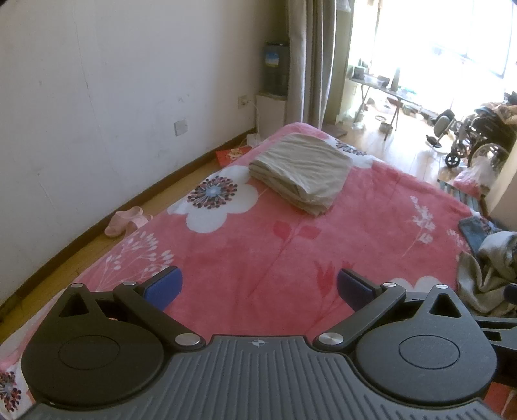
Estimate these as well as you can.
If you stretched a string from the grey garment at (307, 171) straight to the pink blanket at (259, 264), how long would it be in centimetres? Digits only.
28.7

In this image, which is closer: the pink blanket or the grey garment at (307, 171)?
pink blanket

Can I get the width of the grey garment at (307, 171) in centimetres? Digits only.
22.9

